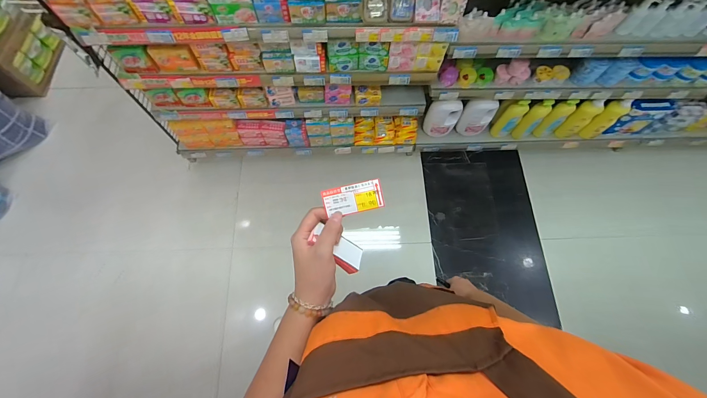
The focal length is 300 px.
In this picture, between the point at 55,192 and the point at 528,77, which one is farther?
the point at 55,192

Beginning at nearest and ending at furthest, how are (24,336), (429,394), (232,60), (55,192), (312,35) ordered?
(429,394) → (312,35) → (232,60) → (24,336) → (55,192)

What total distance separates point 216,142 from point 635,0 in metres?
1.644

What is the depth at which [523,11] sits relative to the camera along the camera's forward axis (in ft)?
3.192

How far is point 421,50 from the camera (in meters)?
1.032

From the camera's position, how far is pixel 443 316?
0.341 meters

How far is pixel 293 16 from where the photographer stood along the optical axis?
897 mm

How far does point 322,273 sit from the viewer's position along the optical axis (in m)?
0.378

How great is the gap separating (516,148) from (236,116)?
1.392m

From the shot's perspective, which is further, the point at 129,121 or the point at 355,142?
the point at 129,121

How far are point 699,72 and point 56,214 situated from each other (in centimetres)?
302.6

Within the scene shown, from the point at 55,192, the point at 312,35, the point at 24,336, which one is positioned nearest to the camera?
the point at 312,35

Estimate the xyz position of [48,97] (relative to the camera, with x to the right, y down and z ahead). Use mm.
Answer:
(-1655, -553, 1639)

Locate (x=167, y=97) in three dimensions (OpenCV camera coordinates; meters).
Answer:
(-0.744, -0.403, 1.205)

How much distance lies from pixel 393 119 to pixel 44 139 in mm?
1816

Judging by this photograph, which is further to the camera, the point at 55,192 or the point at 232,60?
the point at 55,192

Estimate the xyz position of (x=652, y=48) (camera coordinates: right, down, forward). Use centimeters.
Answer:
(104.2, -52.5, 105.2)

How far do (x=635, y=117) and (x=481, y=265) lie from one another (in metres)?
0.979

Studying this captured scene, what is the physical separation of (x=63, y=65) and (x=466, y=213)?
7.962 ft

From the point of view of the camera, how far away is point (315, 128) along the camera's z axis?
1.370m

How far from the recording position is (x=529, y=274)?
1472mm

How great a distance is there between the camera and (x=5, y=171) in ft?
4.862

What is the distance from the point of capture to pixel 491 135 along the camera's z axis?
1500 millimetres
